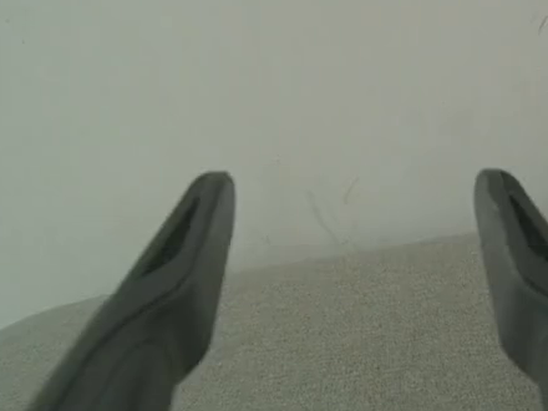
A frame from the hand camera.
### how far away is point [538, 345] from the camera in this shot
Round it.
0.08 meters

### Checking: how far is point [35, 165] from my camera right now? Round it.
0.64 meters

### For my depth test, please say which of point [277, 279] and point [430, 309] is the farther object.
point [277, 279]

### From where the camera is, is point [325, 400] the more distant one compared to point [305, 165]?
nope

